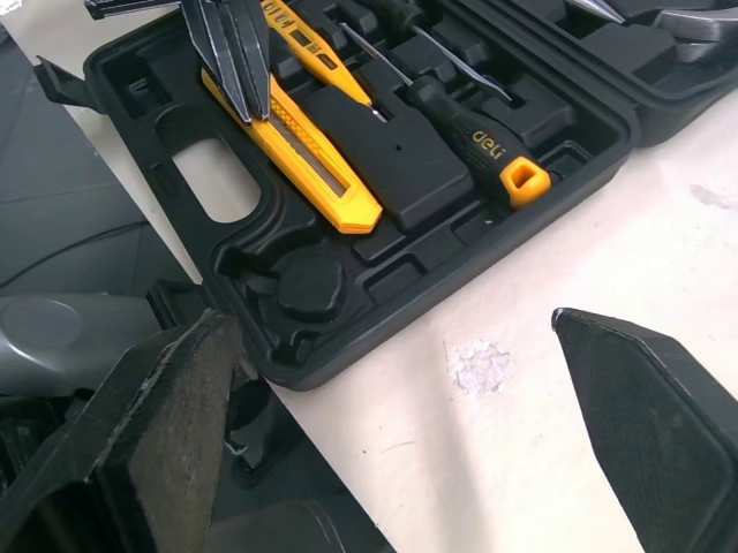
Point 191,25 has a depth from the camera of 20.6 cm.
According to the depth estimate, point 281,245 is 19.4 cm from the camera.
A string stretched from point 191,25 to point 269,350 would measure 15.4 cm.
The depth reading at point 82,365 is 34.4 cm.
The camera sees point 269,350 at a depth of 16.8 cm.
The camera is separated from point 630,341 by 7.4 cm.
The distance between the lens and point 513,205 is 19.3 cm.
